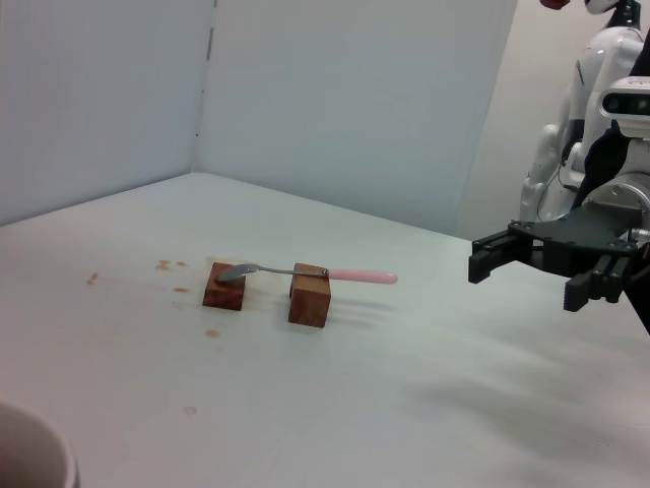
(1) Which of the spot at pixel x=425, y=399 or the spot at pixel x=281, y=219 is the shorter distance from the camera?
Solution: spot at pixel x=425, y=399
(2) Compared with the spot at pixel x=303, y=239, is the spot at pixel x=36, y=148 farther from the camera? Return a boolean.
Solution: false
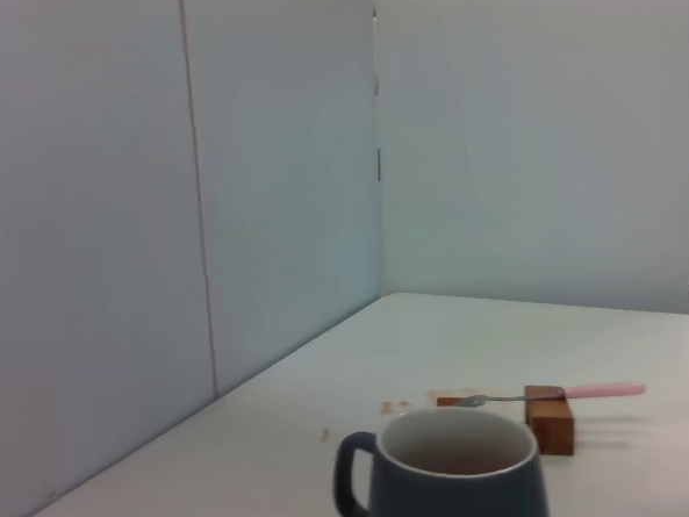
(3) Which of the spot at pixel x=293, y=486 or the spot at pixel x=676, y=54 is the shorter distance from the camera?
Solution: spot at pixel x=293, y=486
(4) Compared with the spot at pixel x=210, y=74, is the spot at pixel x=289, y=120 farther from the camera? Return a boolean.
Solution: true
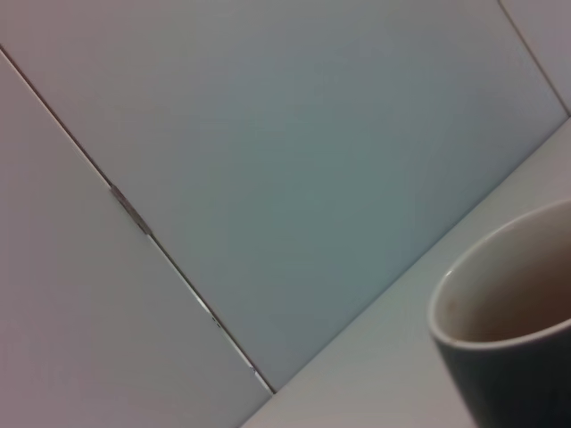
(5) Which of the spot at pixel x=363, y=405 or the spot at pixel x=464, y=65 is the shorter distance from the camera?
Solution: spot at pixel x=363, y=405
